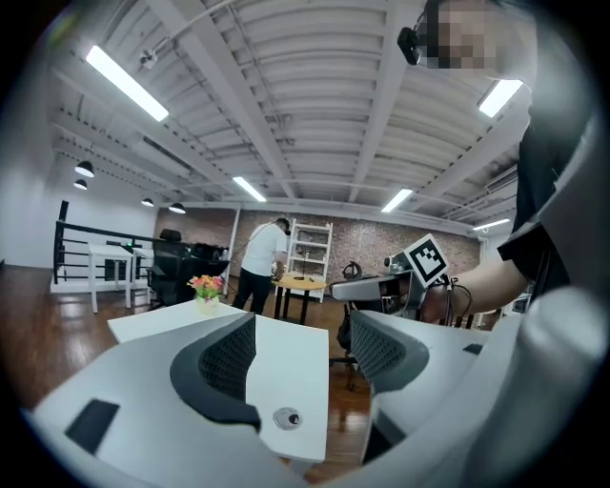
**Find any table and give the pixel.**
(285,353)

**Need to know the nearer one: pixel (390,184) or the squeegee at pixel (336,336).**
not in the image

